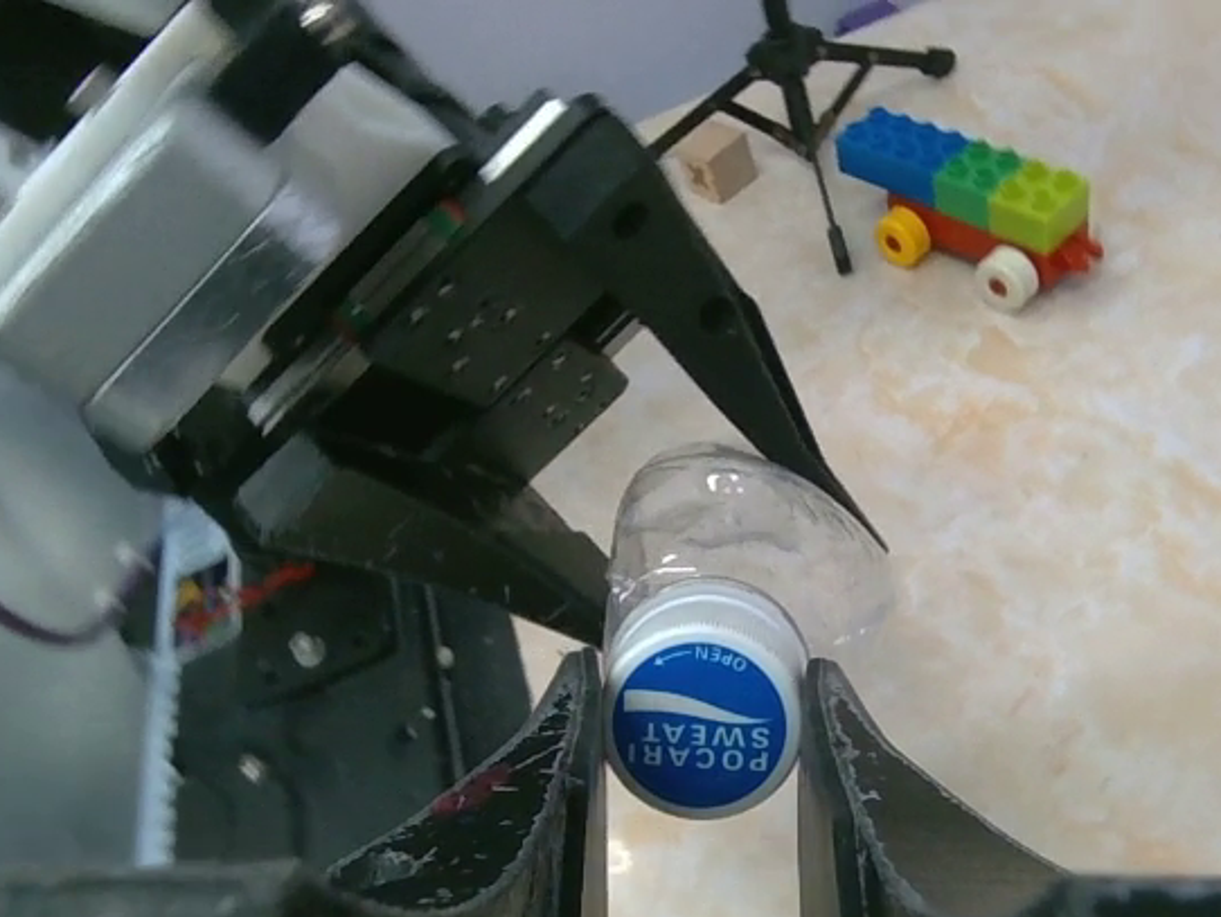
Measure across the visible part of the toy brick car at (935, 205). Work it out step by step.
Real span ≈ 13.2 cm
Opposite edges: (847, 175), (1097, 261)
Apparent span = √((1097 - 847)² + (261 - 175)²) = 264 px
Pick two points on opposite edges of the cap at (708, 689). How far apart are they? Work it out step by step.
Real span ≈ 3.4 cm
Opposite edges: (708, 580), (708, 818)
Apparent span = 818 - 580 = 238 px
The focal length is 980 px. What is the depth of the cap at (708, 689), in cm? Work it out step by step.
Depth = focal length · real span / apparent span = 980 · 3.4 / 238 = 14.0 cm
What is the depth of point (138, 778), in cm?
40.9
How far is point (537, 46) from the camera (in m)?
0.634
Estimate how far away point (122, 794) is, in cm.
40.5
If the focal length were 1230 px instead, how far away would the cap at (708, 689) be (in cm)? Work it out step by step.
Depth = focal length · real span / apparent span = 1230 · 3.4 / 238 = 17.6 cm
